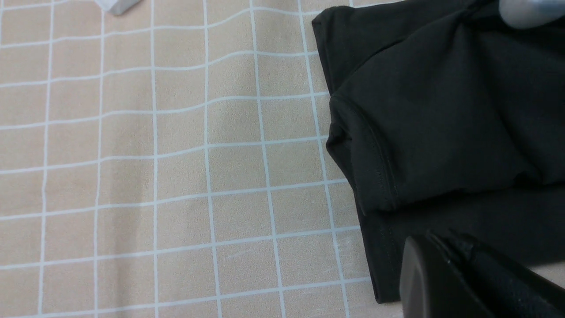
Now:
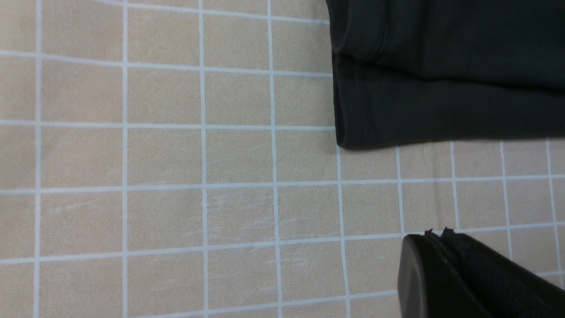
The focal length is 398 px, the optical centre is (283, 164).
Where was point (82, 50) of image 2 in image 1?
[233, 138]
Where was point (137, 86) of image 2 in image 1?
[274, 157]
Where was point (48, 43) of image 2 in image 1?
[211, 137]
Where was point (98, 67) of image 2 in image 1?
[245, 148]
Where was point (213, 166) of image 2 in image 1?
[338, 212]
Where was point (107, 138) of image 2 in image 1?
[257, 200]
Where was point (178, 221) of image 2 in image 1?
[317, 259]
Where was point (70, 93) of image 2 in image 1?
[229, 170]
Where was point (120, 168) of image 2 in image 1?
[268, 221]
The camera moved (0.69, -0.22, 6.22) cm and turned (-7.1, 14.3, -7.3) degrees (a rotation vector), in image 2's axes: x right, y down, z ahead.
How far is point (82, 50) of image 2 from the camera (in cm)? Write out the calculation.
Same point in image 1: (233, 138)
Lens distortion: small
Without the rotation = (233, 138) rotated by (7.1, -14.3, 7.3) degrees = (132, 71)
Parallax in x = 132 - 82 = 50 px
Pixels from centre = 132 - 283 = -151 px
Depth = (focal length × move right - pixels from centre × move ahead) / parallax = (398 × 0.69 - (-151) × 6.22) / 50 = (274.62 - (-939.22)) / 50 = 1213.84 / 50 = 24.3 cm
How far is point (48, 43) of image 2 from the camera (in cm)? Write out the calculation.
Same point in image 1: (211, 137)
Lens distortion: small
Without the rotation = (211, 137) rotated by (7.1, -14.3, 7.3) degrees = (107, 66)
Parallax in x = 107 - 48 = 59 px
Pixels from centre = 107 - 283 = -176 px
Depth = (focal length × move right - pixels from centre × move ahead) / parallax = (398 × 0.69 - (-176) × 6.22) / 59 = (274.62 - (-1094.72)) / 59 = 1369.34 / 59 = 23.2 cm
